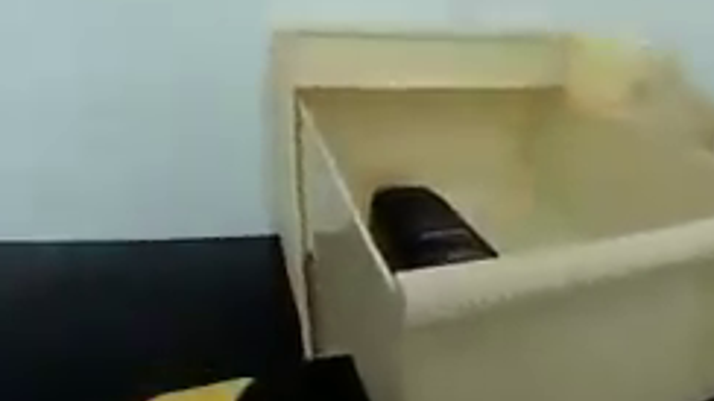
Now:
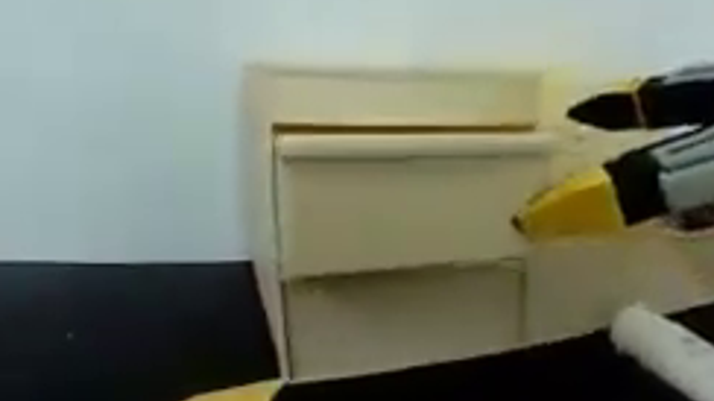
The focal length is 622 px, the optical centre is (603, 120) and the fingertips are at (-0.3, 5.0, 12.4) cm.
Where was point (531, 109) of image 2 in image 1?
[561, 71]
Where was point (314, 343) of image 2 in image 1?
[338, 319]
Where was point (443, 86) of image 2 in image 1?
[475, 49]
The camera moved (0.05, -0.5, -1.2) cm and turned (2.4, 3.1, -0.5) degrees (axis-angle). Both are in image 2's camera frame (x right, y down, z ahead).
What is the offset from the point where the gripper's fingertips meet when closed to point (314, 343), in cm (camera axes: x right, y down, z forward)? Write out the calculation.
Match in image 1: (338, 319)
Lens distortion: too large to triangulate
Depth ≈ 25.1 cm
Right of the camera ≈ -13.3 cm
Down from the camera ≈ 10.3 cm
Offset = (right, down, depth) - fingertips = (-13.3, 10.3, 25.1) - (-0.3, 5.0, 12.4) = (-13.0, 5.3, 12.7) cm
If I closed now, would that point be between the fingertips? no
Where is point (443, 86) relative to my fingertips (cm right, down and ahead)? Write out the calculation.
Match in image 1: (475, 49)
Lens distortion: small
Corrected for the turn = (475, 49) rotated by (-2.4, -3.1, 0.5) degrees = (441, 73)
Disparity in y = 73 - 86 = -13 px
Pixels from centre = 73 - 120 = -47 px
Depth = (focal length · move down - pixels from centre · move ahead) / disparity = (622 · (-0.5) - (-47) · (-1.2)) / (-13) = (-311 - 56.4) / (-13) = -367.4 / (-13) = 28.3 cm
Right of the camera ≈ -7.5 cm
Down from the camera ≈ -1.6 cm
Offset = (right, down, depth) - fingertips = (-7.5, -1.6, 28.3) - (-0.3, 5.0, 12.4) = (-7.2, -6.6, 15.9) cm
If I closed now, would that point be between the fingertips? no
